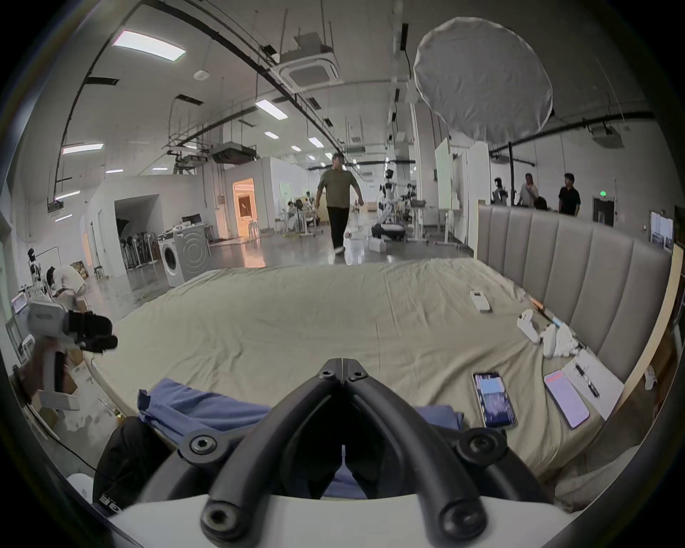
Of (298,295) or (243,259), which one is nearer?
(298,295)

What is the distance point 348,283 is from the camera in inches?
36.07

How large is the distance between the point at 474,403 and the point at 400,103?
7.916 m

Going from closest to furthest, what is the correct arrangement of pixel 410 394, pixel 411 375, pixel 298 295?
1. pixel 410 394
2. pixel 411 375
3. pixel 298 295

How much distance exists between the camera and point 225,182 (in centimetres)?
670.1

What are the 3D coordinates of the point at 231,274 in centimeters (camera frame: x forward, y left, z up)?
(120.5, 73.2, -0.5)

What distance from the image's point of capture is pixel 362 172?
6904mm

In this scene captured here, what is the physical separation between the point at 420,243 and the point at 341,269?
10.465ft

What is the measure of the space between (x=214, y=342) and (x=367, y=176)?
7.547 m

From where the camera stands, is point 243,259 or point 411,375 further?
point 243,259

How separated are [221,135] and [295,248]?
5.945m

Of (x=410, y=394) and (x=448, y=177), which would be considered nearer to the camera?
(x=410, y=394)

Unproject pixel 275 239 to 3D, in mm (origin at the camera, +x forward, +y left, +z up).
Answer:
(5732, 1986, 1012)

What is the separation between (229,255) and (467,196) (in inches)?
205.02

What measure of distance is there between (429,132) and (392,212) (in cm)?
317.2

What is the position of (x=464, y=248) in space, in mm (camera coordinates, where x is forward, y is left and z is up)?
(3279, -2234, 465)

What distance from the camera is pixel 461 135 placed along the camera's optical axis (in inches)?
188.09

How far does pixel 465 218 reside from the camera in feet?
10.354

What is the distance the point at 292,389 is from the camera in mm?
381

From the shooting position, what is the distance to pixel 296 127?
619.2 centimetres

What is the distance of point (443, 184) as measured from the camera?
3640mm

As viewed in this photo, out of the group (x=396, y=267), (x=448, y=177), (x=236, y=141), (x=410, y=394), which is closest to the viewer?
(x=410, y=394)

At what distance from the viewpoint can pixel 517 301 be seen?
1.908 feet
